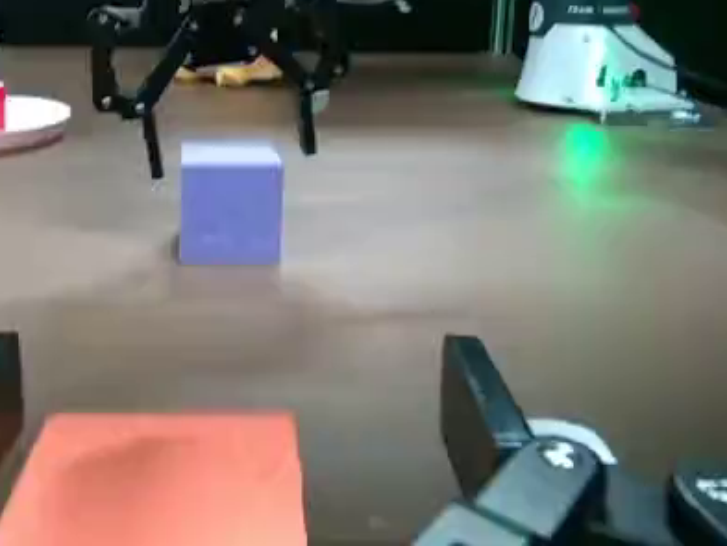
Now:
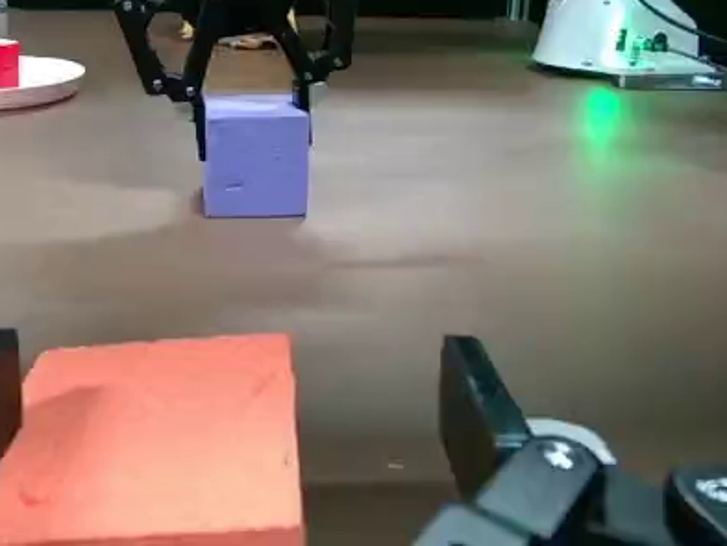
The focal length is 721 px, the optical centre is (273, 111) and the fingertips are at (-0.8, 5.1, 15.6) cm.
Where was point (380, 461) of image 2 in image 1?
[364, 519]
